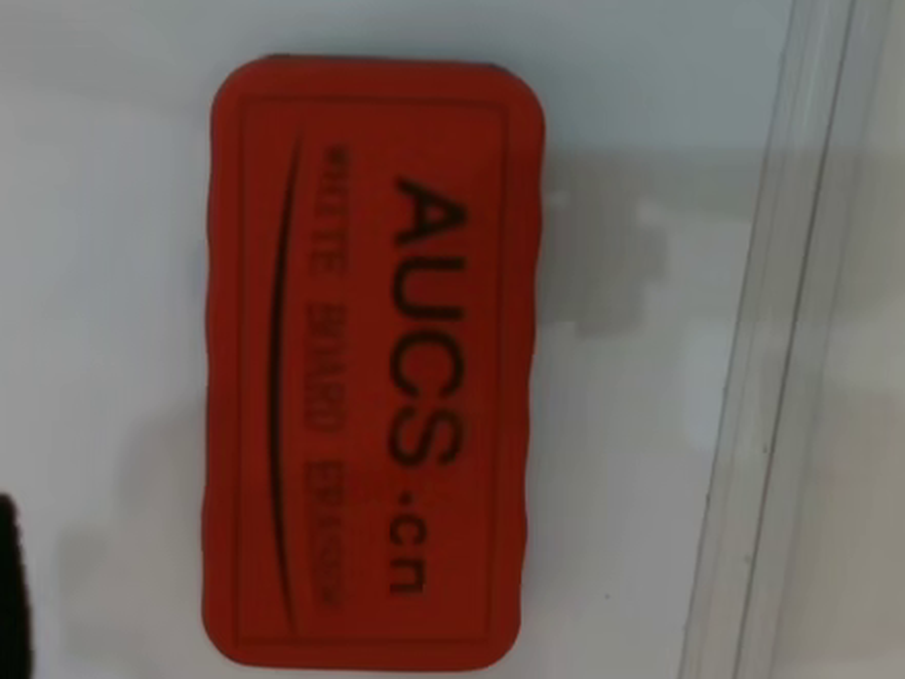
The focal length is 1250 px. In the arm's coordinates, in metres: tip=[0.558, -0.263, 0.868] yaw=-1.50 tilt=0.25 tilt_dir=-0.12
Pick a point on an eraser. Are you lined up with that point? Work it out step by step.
Eraser: at (370, 355)
Spot straight below the gripper: (426, 308)
Gap right in the image ≈ -0.011 m
Gap up in the image ≈ -0.008 m
Image right, in the arm's axes = (cos(yaw), sin(yaw)) = (cos(-1.50), sin(-1.50)) = (0.071, -0.997)
Image up, in the arm's axes = (-sin(yaw), cos(yaw)) = (0.997, 0.071)
Move = gap right * image right + gap up * image up = -0.011 * (0.071, -0.997) + (-0.008) * (0.997, 0.071) = (-0.009, 0.010) m
Target = tip + move = (0.558, -0.263) + (-0.009, 0.010) = (0.549, -0.253) m
Length of the move = sqrt((-0.009)^2 + 0.010^2) = 0.013 m
Lined up (within 0.02 m)? 0.013 < 0.02, so yes
